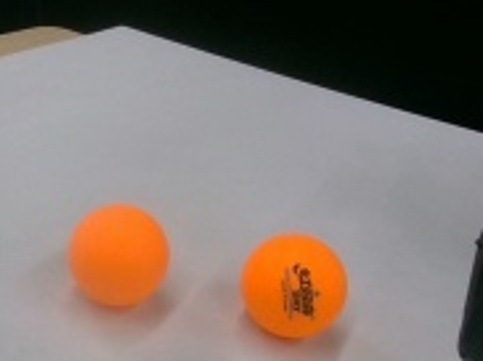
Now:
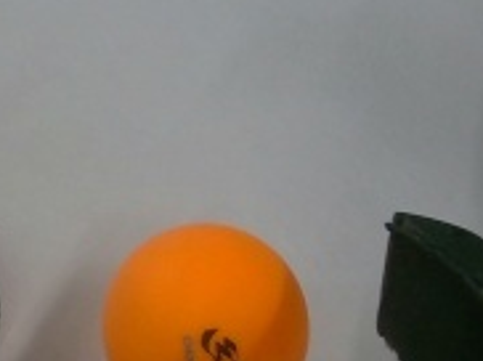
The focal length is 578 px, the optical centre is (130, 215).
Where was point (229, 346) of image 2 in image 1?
[306, 272]
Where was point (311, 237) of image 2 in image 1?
[355, 278]
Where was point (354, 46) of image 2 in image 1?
[384, 190]
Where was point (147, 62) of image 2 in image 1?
[252, 189]
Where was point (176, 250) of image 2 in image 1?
[279, 239]
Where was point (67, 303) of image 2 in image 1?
[215, 291]
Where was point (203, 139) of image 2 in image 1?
[287, 228]
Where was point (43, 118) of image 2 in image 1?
[193, 211]
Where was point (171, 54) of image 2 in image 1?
[266, 186]
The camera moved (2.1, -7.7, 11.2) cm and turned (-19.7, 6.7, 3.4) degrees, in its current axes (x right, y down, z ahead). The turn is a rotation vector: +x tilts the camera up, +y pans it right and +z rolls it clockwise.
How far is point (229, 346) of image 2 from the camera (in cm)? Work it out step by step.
In image 1: (306, 272)
Lens distortion: small
Corrected for the turn = (306, 272) rotated by (19.7, -6.7, -3.4) degrees = (235, 63)
Disparity in y = 63 - 346 = -283 px
Pixels from centre = 63 - 215 = -152 px
Depth = (focal length * move down - pixels from centre * move ahead) / disparity = (578 * (-7.7) - (-152) * 11.2) / (-283) = (-4450.6 - (-1702.4)) / (-283) = -2748.2 / (-283) = 9.7 cm
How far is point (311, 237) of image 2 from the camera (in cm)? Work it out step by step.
In image 1: (355, 278)
Lens distortion: small
Corrected for the turn = (355, 278) rotated by (19.7, -6.7, -3.4) degrees = (282, 66)
Disparity in y = 66 - 237 = -171 px
Pixels from centre = 66 - 215 = -149 px
Depth = (focal length * move down - pixels from centre * move ahead) / disparity = (578 * (-7.7) - (-149) * 11.2) / (-171) = (-4450.6 - (-1668.8)) / (-171) = -2781.8 / (-171) = 16.3 cm
